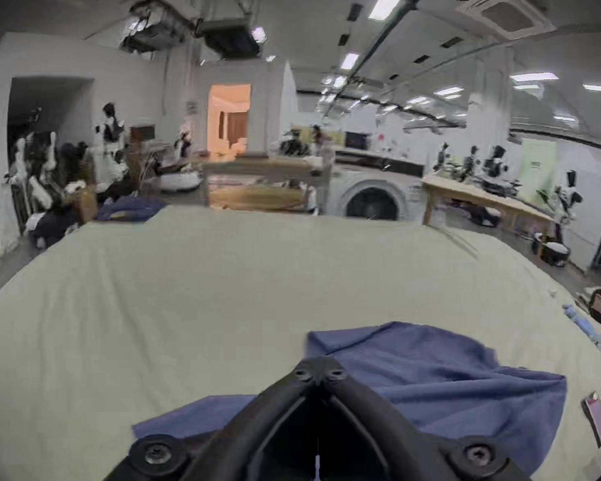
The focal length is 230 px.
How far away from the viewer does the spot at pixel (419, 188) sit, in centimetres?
Approximately 129.8 centimetres.
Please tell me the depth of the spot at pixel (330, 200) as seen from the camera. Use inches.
I'd estimate 53.5 inches.
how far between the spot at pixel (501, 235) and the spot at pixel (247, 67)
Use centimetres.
680.2 centimetres
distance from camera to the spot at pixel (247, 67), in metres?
Somewhere near 4.871 metres.
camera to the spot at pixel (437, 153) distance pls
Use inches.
Roughly 234.6 inches from the viewpoint.
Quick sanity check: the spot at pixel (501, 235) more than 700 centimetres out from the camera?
no
